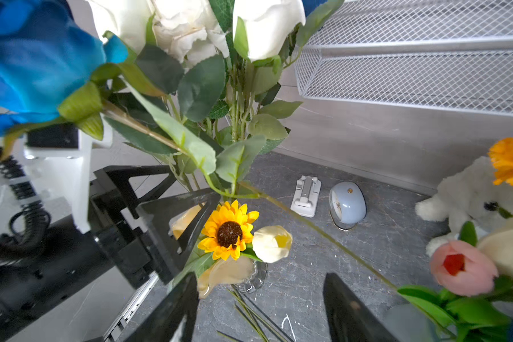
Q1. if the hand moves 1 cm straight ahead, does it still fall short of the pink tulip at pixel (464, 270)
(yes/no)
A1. Yes

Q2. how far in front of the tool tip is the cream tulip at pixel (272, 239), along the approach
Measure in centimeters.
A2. 7.6

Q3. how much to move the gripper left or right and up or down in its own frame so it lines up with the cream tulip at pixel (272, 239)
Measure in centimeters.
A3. right: 0.7 and down: 5.0

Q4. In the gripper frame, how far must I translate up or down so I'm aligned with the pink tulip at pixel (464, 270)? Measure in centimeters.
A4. down: 2.5

